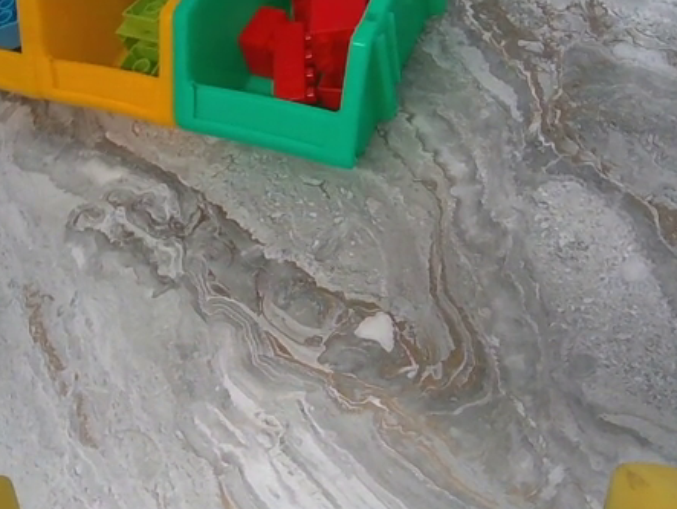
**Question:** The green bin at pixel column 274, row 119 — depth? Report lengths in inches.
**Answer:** 12.9 in.

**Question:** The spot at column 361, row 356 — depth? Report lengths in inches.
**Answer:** 11.9 in.

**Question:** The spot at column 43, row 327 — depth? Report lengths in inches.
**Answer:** 13.9 in.

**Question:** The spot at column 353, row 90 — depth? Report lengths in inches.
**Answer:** 11.9 in.

